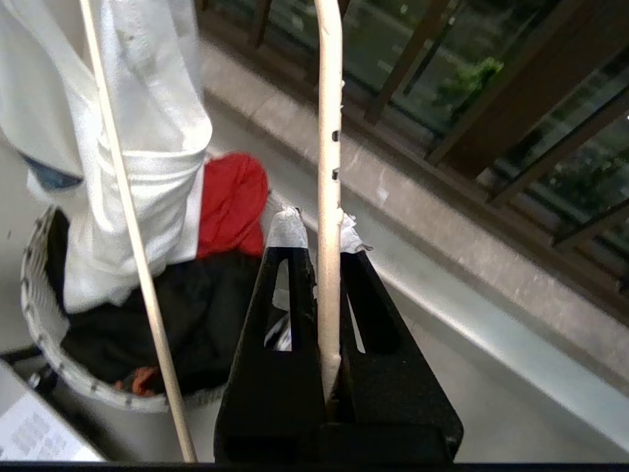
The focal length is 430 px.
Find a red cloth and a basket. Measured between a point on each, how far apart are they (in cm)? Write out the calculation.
Red cloth: at (230, 202), depth ≈ 57.0 cm
Basket: at (51, 314), depth ≈ 54.4 cm
Offset in the image plane ≈ 27.1 cm
Depth offset = 57.0 - 54.4 = 2.6 cm
Total distance = √(offset in the image plane² + depth offset²) = √(27.1² + 2.6²) = 27.2 cm
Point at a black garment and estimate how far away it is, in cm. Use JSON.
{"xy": [202, 313], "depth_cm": 54.9}
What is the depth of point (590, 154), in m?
0.591
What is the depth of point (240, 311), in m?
0.541
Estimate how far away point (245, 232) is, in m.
0.603
